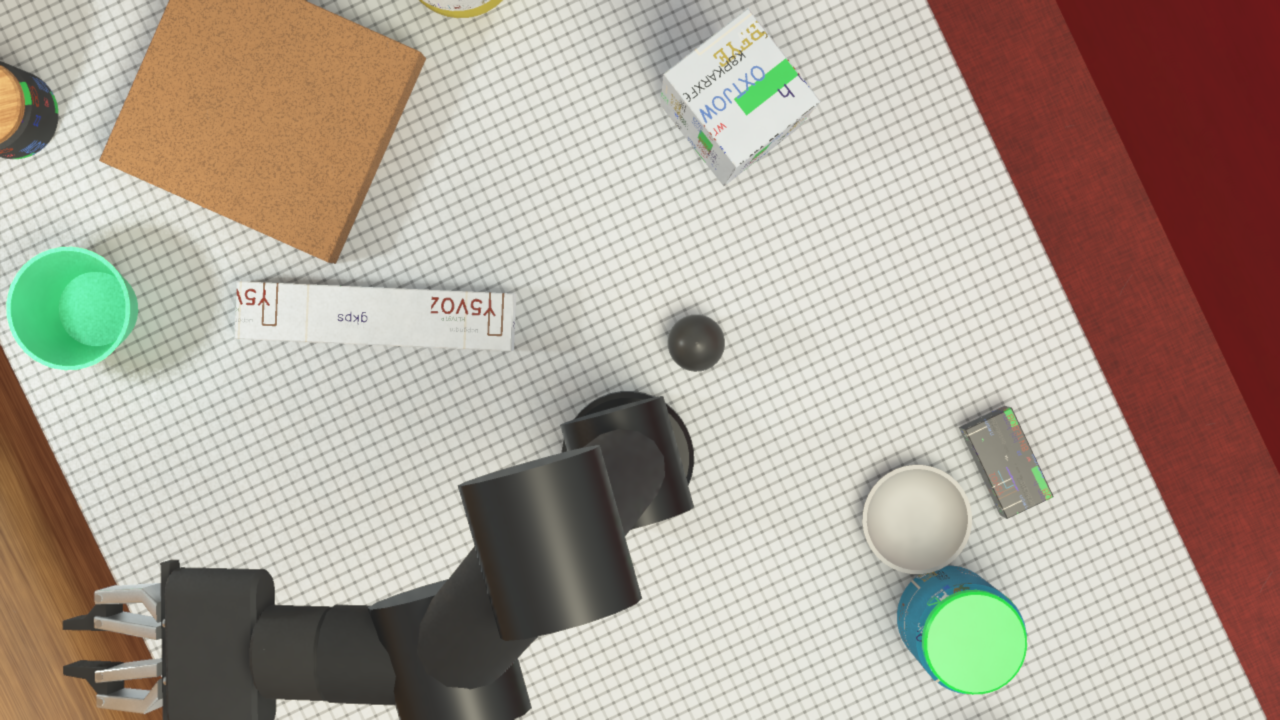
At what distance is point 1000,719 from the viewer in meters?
1.616

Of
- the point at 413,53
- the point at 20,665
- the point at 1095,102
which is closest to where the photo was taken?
the point at 20,665

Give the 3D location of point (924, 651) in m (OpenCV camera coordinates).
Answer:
(0.196, 0.201, 1.480)

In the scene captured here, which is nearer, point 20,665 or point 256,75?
point 20,665

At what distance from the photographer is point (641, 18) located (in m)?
1.605

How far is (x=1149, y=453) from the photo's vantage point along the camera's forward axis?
2.296 m

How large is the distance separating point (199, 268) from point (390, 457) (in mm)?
201

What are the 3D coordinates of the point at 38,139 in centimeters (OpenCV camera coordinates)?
(-44.1, -16.2, 157.3)

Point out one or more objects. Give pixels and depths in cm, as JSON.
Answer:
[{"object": "box", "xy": [265, 115], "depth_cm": 156.4}]

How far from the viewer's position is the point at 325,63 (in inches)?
61.56

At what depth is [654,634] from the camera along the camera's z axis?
1.615 meters

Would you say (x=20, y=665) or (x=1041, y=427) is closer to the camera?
(x=20, y=665)

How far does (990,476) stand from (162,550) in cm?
62.1

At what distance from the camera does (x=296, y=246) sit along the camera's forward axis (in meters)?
1.566

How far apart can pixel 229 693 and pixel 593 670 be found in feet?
1.390

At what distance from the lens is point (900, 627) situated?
1.588 metres

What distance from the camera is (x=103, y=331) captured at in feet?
5.268

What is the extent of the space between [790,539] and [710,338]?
6.64 inches
